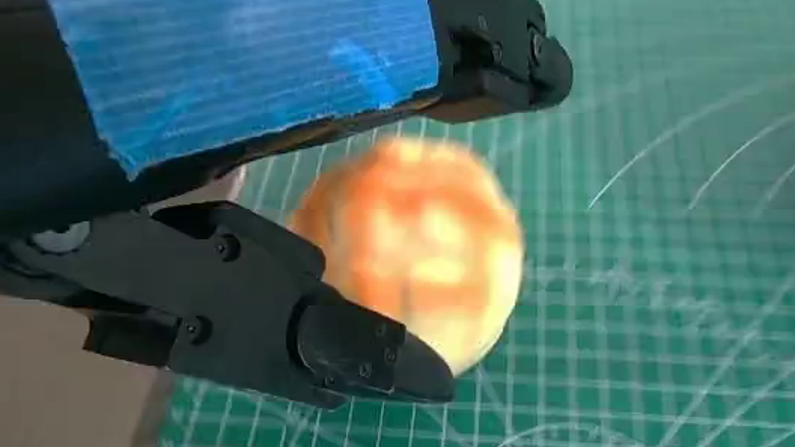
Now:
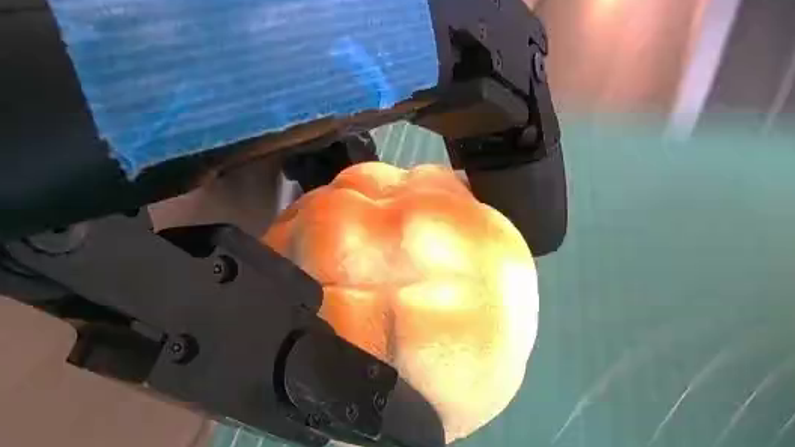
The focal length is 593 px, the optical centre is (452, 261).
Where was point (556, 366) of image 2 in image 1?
[590, 151]
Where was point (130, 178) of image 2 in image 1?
on the gripper
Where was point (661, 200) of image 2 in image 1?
out of view
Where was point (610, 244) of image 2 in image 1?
[650, 22]
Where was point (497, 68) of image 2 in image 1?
on the gripper
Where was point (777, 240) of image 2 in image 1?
out of view
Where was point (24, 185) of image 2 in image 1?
on the gripper
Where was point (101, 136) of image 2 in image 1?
on the gripper
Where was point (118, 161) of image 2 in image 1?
on the gripper
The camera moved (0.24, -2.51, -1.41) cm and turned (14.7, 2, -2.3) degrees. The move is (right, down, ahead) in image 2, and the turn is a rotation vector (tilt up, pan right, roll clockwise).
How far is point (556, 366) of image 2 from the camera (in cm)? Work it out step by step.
Same point in image 1: (590, 151)
Lens distortion: small
With the camera's turn undone = (590, 151) rotated by (-14.7, -2, 2.3) degrees = (568, 310)
Parallax in y = 310 - 366 = -56 px
Pixels from centre = 310 - 261 = 49 px
Depth = (focal length * move down - pixels from centre * move ahead) / parallax = (593 * (-2.51) - 49 * (-1.41)) / (-56) = (-1488.43 - (-69.09)) / (-56) = -1419.34 / (-56) = 25.3 cm
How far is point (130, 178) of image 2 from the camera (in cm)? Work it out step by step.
Same point in image 1: it moves with the camera, so can't triangulate
Depth by eye: about 5.6 cm
